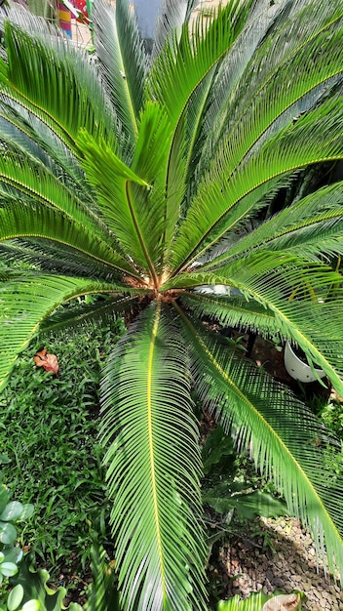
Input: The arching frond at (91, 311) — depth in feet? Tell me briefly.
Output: Around 4.9 feet.
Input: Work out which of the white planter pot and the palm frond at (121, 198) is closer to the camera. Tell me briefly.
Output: The palm frond, by the look of it.
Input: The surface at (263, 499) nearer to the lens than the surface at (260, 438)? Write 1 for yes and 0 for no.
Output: 0
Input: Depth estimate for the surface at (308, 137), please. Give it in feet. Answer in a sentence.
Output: The camera is 4.2 feet from the surface at (308, 137).
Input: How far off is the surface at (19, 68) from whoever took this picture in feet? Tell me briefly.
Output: Close to 3.7 feet.
